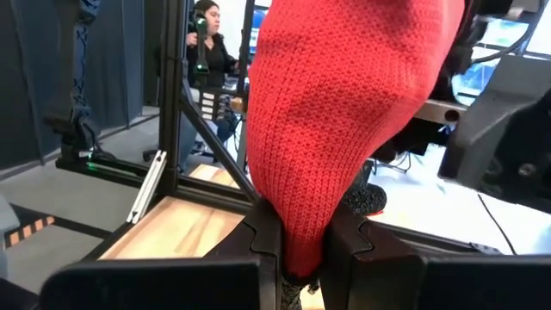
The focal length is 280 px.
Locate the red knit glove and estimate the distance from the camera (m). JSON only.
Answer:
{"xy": [345, 129], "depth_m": 0.076}

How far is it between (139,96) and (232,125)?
2.02 meters

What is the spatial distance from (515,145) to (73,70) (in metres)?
0.68

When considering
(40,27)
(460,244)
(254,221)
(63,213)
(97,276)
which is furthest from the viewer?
(40,27)

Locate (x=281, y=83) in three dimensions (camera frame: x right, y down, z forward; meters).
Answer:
(0.002, -0.018, 0.075)

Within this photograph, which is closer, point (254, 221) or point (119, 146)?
point (254, 221)

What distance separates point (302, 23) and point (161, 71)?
52.6 cm

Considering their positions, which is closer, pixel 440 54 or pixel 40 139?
pixel 440 54

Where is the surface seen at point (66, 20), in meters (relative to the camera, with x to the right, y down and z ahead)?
(-0.393, -0.249, 0.524)

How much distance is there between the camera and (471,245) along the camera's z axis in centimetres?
60.4

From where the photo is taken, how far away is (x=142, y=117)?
3.44 metres

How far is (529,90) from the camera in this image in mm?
108

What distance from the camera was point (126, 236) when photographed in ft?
1.62

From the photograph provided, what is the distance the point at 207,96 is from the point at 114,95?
1.72 m

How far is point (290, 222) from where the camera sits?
80 mm

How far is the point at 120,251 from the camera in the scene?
0.46 metres

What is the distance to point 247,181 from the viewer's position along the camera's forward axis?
593mm

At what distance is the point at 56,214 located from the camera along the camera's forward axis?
1.67m
